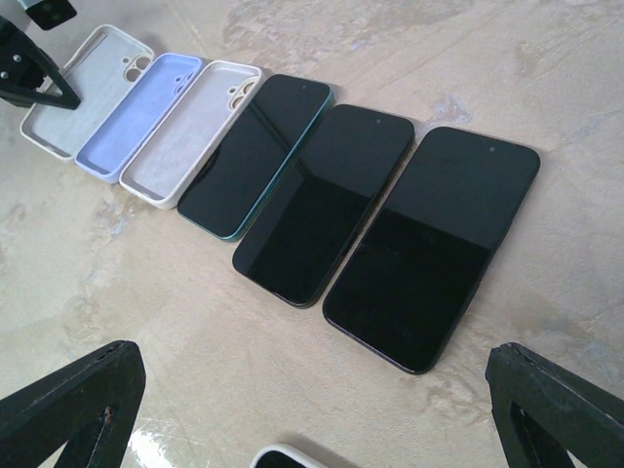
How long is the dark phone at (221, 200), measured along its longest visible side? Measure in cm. 14.3 centimetres
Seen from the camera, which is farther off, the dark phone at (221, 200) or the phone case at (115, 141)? The phone case
